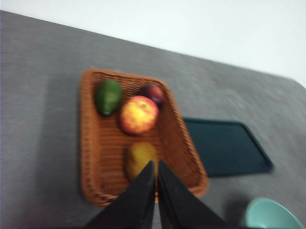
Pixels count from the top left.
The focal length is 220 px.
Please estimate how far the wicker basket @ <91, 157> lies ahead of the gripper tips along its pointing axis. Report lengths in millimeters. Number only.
161
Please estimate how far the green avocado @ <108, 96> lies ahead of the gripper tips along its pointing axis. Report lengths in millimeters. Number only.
291
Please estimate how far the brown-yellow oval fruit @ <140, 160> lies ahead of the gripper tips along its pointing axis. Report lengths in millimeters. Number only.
189
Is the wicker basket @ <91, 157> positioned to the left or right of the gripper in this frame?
left
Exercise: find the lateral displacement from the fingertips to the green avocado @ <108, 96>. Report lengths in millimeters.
left by 93
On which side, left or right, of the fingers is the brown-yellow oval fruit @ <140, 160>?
left
